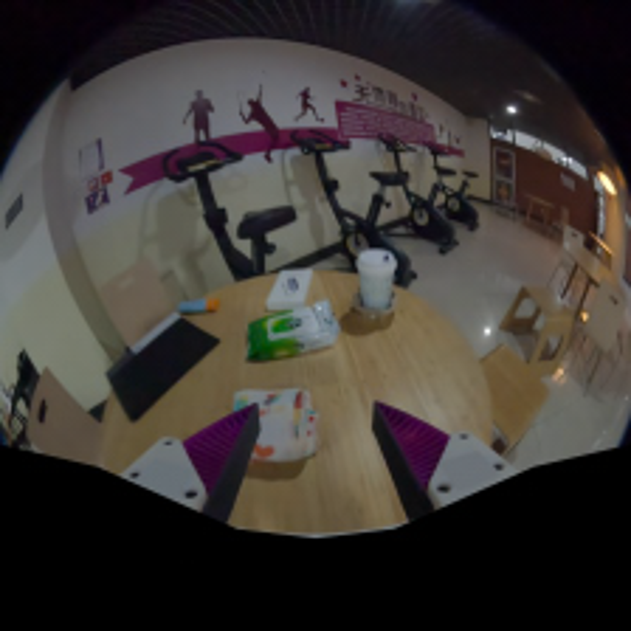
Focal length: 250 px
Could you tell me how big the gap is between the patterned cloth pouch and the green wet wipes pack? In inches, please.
4.2 inches
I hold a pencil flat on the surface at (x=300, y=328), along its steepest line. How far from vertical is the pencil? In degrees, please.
85 deg
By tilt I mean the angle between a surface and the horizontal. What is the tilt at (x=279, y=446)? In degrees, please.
26 deg
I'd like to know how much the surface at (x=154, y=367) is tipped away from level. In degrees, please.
4 deg
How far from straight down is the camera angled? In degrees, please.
53 deg
